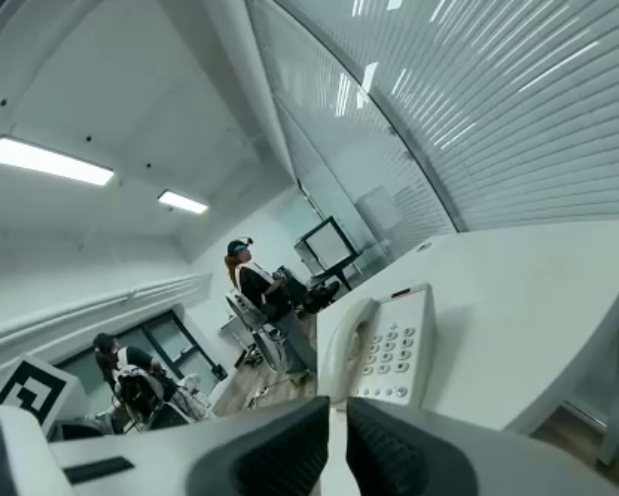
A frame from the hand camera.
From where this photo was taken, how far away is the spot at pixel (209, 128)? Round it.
About 3.4 m
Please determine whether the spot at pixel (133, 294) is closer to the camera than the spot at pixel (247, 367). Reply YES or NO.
YES
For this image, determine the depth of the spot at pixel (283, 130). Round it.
About 2.6 m
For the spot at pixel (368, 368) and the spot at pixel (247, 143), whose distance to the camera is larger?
The spot at pixel (247, 143)
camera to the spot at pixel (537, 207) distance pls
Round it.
About 0.4 m
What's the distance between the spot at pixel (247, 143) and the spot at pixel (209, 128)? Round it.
About 1.0 m
